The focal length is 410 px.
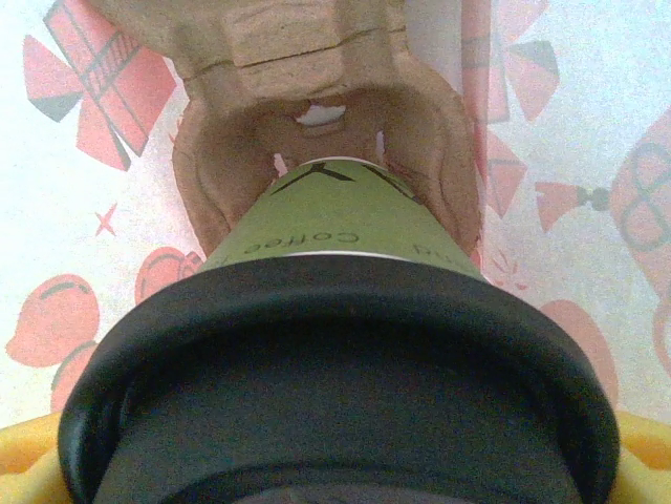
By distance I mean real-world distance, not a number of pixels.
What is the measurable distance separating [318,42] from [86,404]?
12.2 cm

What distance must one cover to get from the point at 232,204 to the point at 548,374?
12.8 centimetres

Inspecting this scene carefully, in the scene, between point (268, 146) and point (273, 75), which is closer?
point (273, 75)

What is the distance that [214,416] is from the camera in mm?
54

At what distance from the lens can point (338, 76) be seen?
5.48 inches

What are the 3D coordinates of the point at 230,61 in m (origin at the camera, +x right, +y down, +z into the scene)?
(-0.036, -0.066, 0.139)

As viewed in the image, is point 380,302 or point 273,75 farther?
point 273,75

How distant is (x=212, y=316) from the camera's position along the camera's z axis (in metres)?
0.058

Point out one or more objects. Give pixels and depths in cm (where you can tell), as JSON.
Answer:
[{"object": "takeout coffee cup", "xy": [326, 214]}, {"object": "black lid", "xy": [336, 356], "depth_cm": 6.0}, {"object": "brown pulp carrier", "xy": [210, 159], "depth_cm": 15.3}]

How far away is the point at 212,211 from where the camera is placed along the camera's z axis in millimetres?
161

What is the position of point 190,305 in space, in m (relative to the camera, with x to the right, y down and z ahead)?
(-0.021, 0.007, 0.059)

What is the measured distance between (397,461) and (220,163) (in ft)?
0.438

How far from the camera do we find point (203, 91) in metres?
0.144

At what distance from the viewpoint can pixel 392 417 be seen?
0.053 meters

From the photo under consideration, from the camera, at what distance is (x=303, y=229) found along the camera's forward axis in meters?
0.084

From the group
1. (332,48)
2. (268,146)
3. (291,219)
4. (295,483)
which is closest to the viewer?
(295,483)

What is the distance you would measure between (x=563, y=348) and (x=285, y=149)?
0.420ft

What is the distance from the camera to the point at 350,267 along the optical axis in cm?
6.1
